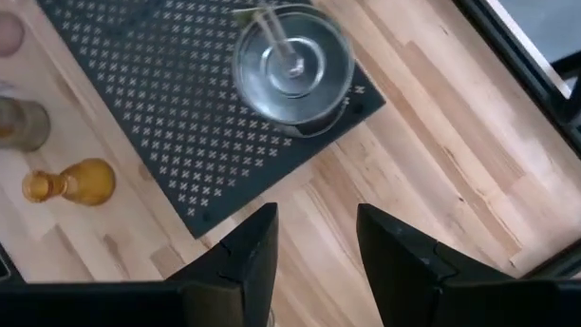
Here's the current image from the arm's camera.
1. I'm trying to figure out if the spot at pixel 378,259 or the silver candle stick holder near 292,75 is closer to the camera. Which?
the spot at pixel 378,259
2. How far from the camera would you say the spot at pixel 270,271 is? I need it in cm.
8.6 centimetres
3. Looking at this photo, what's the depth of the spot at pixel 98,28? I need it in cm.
30.4 centimetres
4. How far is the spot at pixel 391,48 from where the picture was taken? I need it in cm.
40.5 centimetres
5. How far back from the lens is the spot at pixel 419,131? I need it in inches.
15.8 inches
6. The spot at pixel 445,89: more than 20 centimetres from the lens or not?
yes
